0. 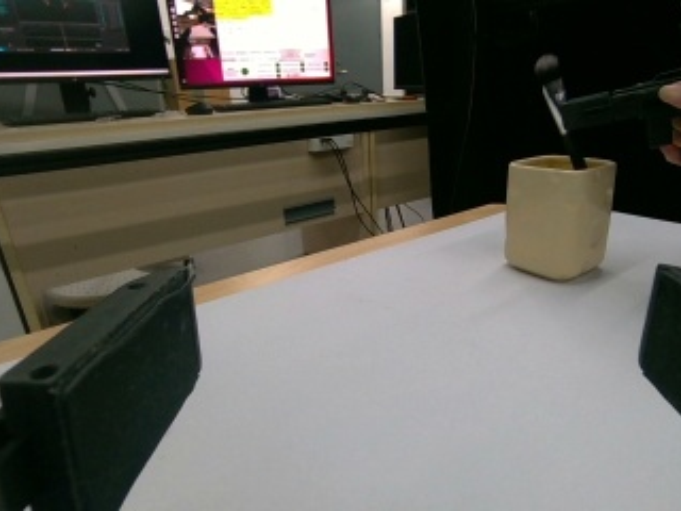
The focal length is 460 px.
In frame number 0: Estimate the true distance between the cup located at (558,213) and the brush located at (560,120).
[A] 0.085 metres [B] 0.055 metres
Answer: A
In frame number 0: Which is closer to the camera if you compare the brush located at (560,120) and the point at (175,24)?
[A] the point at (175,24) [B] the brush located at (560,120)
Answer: B
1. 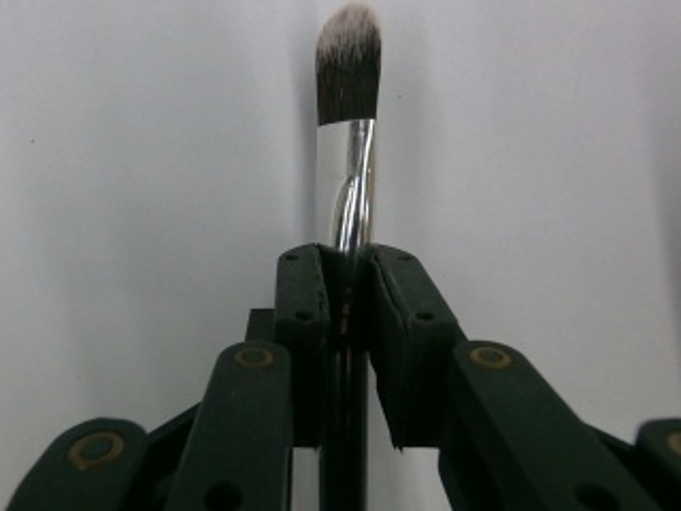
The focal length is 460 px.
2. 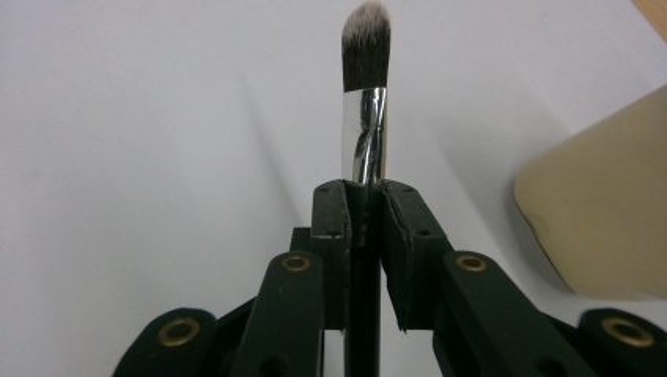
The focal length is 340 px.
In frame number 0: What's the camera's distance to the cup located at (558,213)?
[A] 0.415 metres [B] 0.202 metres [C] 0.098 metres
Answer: A
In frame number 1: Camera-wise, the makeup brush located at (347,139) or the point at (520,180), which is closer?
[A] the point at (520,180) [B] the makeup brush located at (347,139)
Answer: B
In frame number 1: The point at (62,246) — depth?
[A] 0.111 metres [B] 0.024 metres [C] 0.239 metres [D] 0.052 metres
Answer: A
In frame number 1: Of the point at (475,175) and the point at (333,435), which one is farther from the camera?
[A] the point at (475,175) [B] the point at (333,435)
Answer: A
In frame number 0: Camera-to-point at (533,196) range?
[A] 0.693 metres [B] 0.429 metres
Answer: B
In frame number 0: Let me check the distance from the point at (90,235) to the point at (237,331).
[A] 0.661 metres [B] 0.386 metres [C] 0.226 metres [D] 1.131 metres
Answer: D
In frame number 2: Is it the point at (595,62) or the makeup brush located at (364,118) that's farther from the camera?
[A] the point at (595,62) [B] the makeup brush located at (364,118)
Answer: A
